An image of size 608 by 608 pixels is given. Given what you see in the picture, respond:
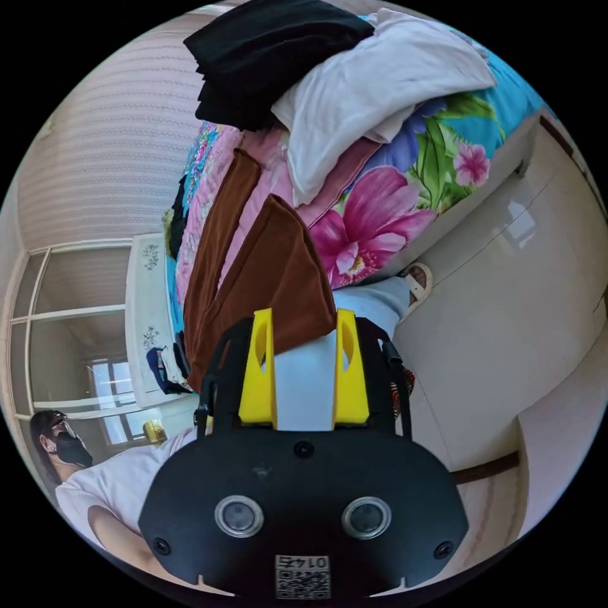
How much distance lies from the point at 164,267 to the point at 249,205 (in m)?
1.90

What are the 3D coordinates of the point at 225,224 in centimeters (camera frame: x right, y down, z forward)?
(-19.7, -21.3, 38.3)

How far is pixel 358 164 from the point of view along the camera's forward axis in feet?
0.53

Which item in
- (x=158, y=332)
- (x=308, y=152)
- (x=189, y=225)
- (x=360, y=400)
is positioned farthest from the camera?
(x=158, y=332)

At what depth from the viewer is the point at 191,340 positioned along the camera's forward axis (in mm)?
721

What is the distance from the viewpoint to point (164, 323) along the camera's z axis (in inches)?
52.97

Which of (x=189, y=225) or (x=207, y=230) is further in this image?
(x=189, y=225)

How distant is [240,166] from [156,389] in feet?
5.38

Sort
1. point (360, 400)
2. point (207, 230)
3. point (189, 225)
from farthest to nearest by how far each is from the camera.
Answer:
point (189, 225) → point (207, 230) → point (360, 400)

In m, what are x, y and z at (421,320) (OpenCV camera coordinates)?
(0.444, 0.035, 0.598)

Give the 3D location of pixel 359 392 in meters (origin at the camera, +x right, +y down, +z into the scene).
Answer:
(0.022, 0.034, 0.067)

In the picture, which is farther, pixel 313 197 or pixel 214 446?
pixel 313 197

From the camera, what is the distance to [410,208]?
17.9cm

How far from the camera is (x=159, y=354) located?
973mm

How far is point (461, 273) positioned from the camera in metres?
0.47

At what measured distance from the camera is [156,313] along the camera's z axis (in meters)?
1.33

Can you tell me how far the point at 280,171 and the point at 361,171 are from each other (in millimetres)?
148

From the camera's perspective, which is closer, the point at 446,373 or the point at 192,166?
the point at 446,373

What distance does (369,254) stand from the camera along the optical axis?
23.3 cm

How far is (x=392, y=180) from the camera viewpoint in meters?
0.16

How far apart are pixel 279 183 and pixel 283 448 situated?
1.055 ft

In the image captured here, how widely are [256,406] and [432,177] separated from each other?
270 millimetres

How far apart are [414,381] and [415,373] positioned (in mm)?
35
